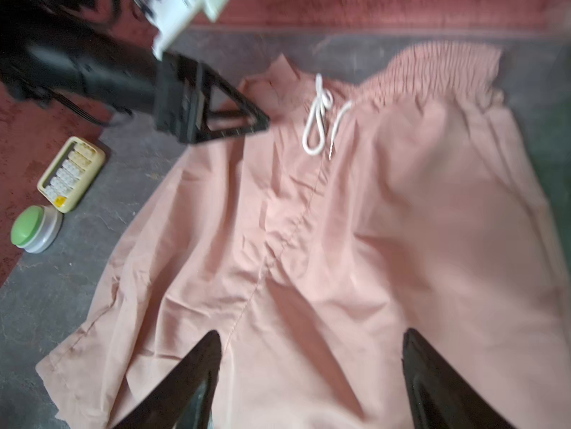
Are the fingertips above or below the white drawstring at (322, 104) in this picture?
below
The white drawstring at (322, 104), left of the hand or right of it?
right
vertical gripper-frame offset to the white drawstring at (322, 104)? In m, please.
up 0.059
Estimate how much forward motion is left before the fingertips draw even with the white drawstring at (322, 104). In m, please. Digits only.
0.273
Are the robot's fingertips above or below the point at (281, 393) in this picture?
above
